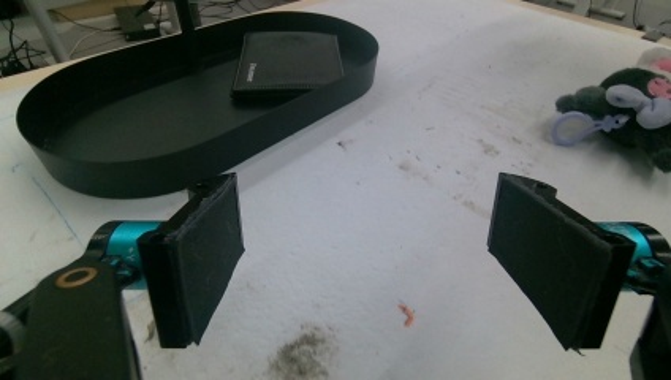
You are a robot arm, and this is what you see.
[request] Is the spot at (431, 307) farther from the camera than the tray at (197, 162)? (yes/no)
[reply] No
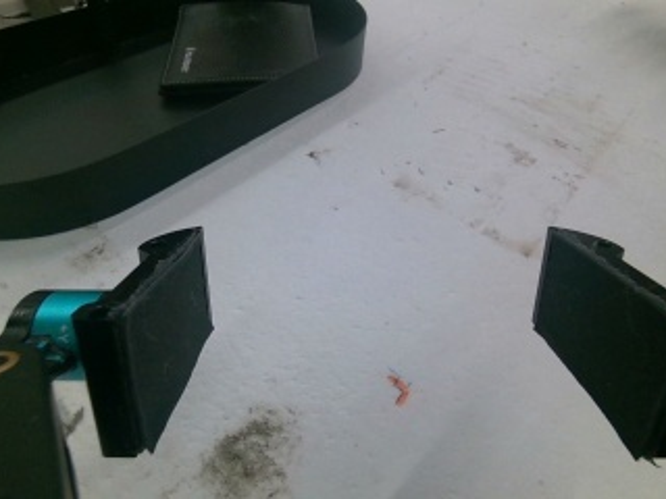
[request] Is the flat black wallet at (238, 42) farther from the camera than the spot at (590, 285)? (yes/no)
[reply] Yes
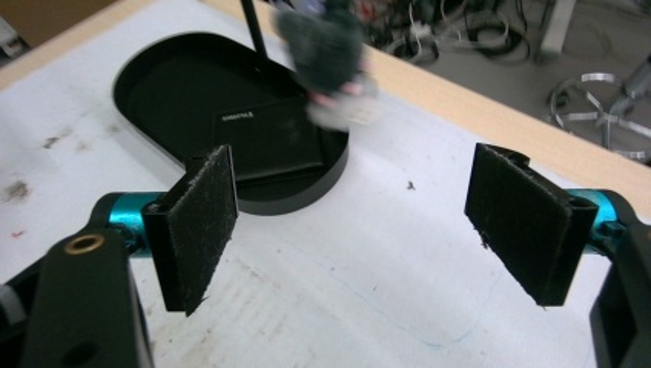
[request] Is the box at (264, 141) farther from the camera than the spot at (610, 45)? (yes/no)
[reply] No
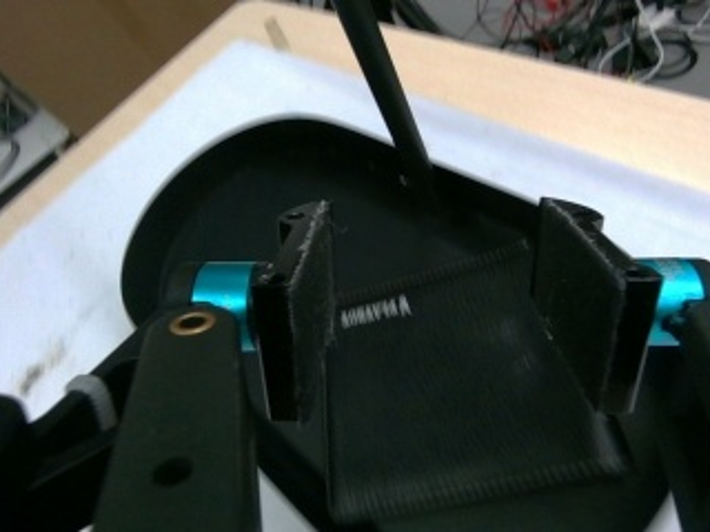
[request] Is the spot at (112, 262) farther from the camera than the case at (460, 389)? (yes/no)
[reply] Yes
